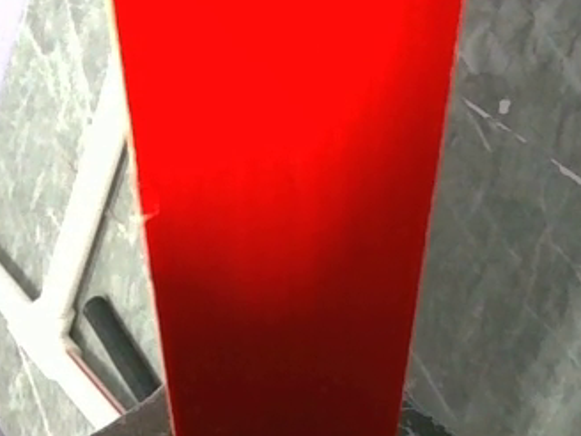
- the point at <466, 390> camera depth: 39.7 centimetres.
- Euclidean distance the point at <6, 374> to the point at <18, 339>: 10.2 centimetres.
- the point at <466, 390> ↔ the point at <46, 32> distance: 47.1 centimetres.
- the point at <6, 374> camera distance: 72.8 centimetres.
- the point at <38, 59> camera distance: 67.5 centimetres.
- camera-to-point at <46, 32> distance: 66.5 centimetres.
